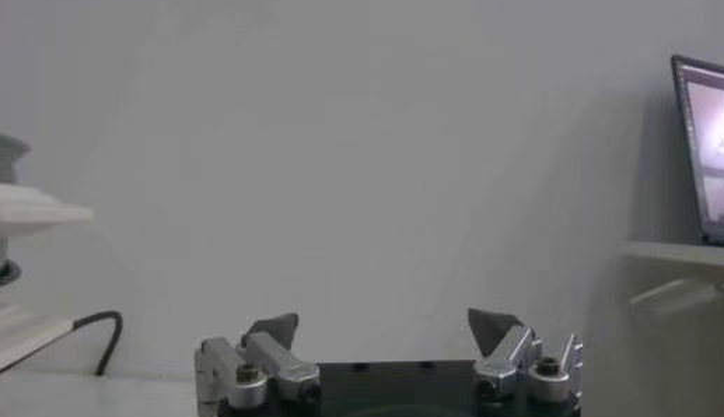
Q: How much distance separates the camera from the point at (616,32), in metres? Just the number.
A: 0.609
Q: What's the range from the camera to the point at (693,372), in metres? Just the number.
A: 0.614
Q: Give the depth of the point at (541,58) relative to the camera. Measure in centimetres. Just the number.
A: 58.8
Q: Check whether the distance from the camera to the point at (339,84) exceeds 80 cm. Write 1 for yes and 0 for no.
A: 0
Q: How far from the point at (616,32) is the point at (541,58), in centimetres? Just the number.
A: 12.0
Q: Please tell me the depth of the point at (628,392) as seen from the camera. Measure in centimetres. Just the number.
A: 60.2
